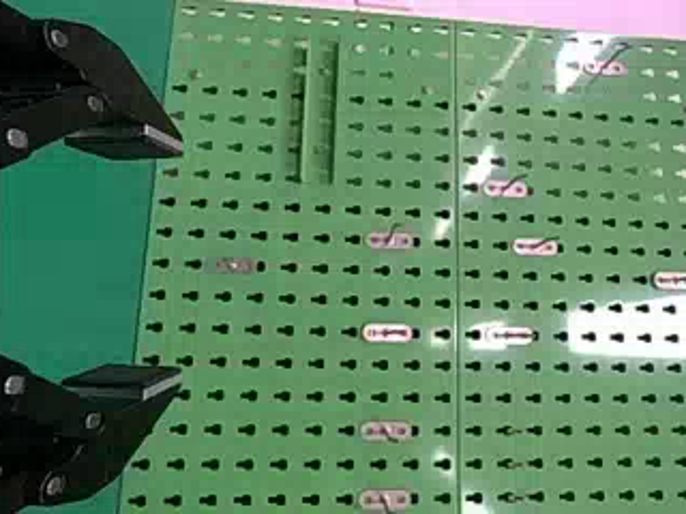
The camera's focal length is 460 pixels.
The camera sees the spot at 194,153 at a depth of 86 cm.
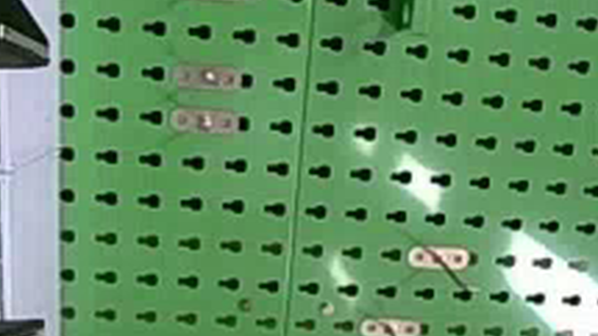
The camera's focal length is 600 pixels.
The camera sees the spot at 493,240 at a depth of 82 cm.
